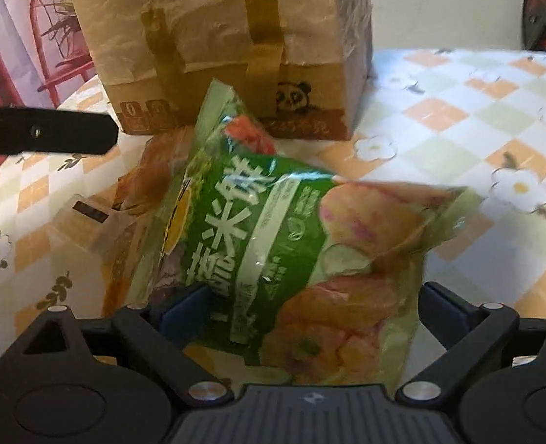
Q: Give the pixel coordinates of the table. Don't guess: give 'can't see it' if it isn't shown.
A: (536, 126)
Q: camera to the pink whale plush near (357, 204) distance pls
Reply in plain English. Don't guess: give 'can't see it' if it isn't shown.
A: can't see it
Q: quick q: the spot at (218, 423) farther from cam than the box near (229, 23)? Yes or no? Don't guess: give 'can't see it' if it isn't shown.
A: No.
